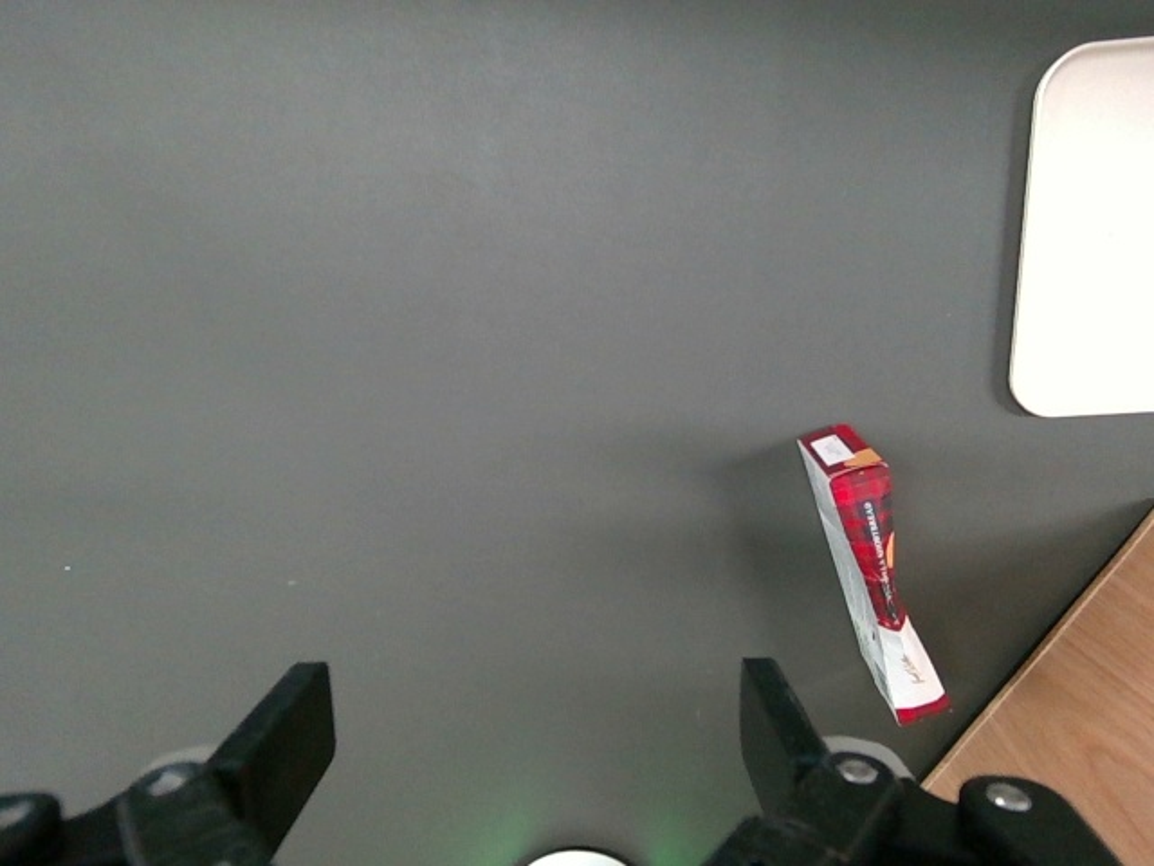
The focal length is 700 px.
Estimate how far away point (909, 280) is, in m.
0.537
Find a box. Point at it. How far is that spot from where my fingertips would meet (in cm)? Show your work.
Where the fingertips would meet: pixel (530, 666), depth ≈ 16.3 cm
Box: pixel (848, 469), depth ≈ 48.1 cm
Ahead = object depth - fingertip depth = 48.1 - 16.3 = 31.8 cm
Right of the fingertips ≈ 19.6 cm
Down from the fingertips ≈ -3.3 cm
Distance = sqrt(ahead^2 + right^2 + down^2) = sqrt(31.8^2 + 19.6^2 + (-3.3)^2) = 37.5 cm
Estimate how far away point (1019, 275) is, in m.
0.529
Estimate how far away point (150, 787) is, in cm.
10.2
